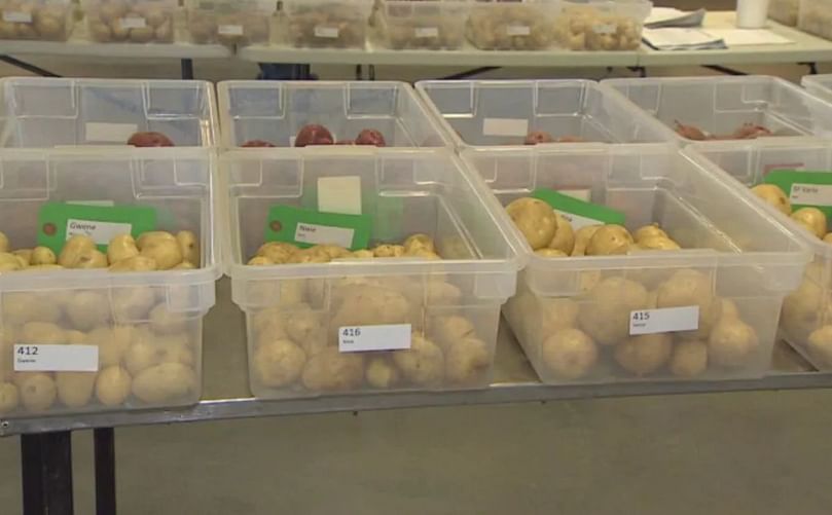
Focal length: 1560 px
| the green label card @ (91, 223) or the small white tag @ (56, 358) larger | the green label card |
| the clear plastic bin @ (621, 286) measured width | 0.32 m |
| the small white tag @ (56, 358) camera range | 1.96 m |
| the printed number tag @ (373, 337) overall length | 0.09 m |
| sensor-to-printed number tag @ (373, 337) distance | 2.03 m |
